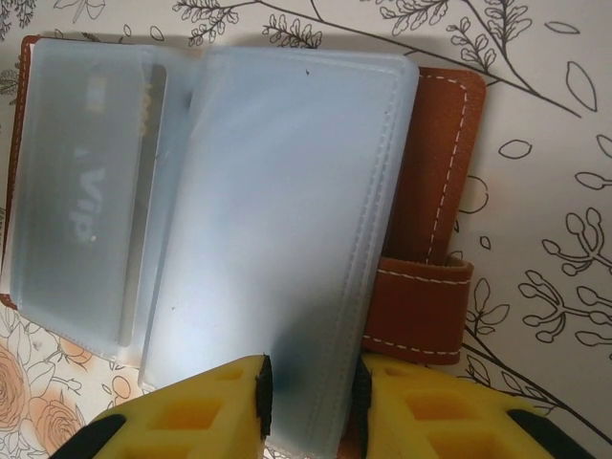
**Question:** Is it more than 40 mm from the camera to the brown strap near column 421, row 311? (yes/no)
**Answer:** yes

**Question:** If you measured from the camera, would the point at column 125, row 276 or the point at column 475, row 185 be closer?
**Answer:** the point at column 475, row 185

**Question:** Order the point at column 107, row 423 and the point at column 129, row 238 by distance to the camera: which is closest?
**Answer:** the point at column 107, row 423

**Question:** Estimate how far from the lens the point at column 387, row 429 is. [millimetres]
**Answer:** 62 mm

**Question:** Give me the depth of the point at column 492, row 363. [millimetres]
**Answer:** 86 mm

